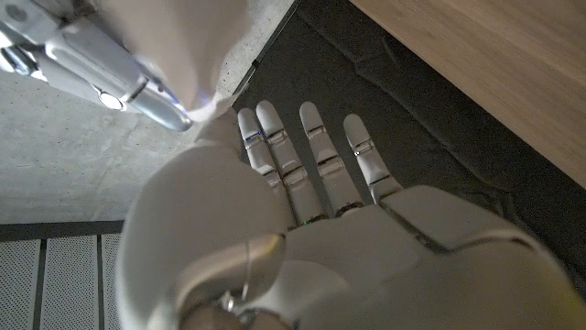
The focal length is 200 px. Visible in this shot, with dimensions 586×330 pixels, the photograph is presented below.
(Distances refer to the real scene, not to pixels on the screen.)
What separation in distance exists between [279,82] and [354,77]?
0.904 ft

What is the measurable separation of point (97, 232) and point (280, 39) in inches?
52.15

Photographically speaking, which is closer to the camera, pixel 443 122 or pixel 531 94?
pixel 531 94

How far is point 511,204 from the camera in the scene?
1.170 feet

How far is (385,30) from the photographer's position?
0.518m

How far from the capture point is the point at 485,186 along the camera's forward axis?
1.236ft

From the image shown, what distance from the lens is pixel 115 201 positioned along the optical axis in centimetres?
109.4

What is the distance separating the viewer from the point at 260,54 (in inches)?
32.05

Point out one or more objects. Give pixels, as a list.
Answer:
- label (175, 41)

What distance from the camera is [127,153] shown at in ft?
3.029

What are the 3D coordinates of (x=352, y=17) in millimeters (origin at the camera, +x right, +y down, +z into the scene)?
(184, -399, 581)

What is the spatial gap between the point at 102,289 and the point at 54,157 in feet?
1.998

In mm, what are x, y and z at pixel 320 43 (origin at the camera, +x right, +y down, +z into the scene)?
(98, -365, 638)

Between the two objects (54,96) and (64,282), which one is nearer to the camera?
(54,96)

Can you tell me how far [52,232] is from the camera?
1.001 meters

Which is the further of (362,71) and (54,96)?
(54,96)

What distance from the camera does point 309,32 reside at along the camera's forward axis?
26.50 inches

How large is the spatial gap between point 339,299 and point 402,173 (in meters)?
0.461
